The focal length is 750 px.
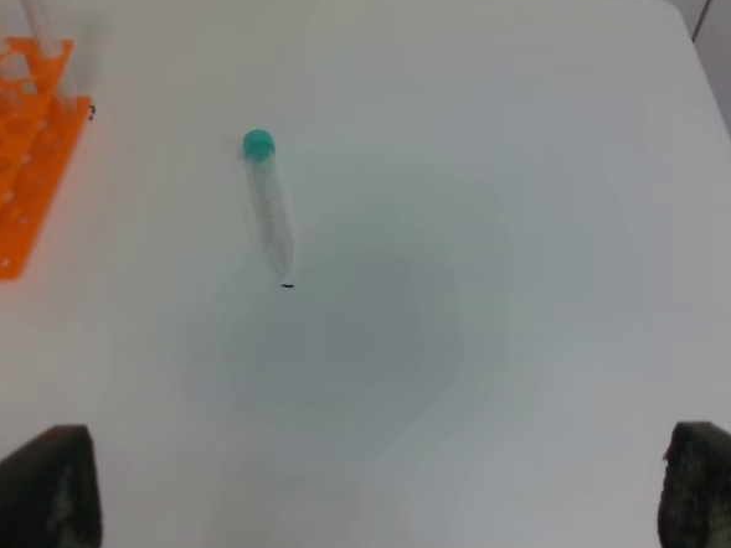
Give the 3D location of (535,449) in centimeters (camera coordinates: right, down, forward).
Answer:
(8.8, 9.1, 39.4)

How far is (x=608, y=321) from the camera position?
447 millimetres

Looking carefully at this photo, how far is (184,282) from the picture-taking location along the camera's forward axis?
0.457 meters

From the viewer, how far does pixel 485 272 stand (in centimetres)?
46.8

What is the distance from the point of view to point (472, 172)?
52.4 cm

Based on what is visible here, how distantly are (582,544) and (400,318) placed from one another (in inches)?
6.12

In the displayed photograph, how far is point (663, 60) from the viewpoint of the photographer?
61.2 centimetres

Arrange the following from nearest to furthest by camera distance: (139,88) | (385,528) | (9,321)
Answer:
(385,528) < (9,321) < (139,88)

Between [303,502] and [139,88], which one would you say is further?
[139,88]

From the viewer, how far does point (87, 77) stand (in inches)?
22.75

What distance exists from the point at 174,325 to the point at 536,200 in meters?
0.249

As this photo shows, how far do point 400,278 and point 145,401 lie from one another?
0.540 feet

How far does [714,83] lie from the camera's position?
0.650 meters

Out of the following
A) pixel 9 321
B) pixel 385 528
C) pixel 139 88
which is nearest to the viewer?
pixel 385 528

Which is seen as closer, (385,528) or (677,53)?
(385,528)

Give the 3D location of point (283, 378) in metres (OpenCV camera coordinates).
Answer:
(-0.045, 0.058, 0.416)

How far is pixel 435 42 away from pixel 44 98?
0.304 meters

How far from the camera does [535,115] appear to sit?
56.4cm

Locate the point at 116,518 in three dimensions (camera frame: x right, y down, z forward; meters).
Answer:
(-0.120, 0.118, 0.364)

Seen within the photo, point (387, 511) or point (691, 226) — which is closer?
point (387, 511)

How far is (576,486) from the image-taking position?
15.05 inches

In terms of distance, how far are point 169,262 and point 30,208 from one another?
0.093 m

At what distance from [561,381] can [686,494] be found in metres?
0.314
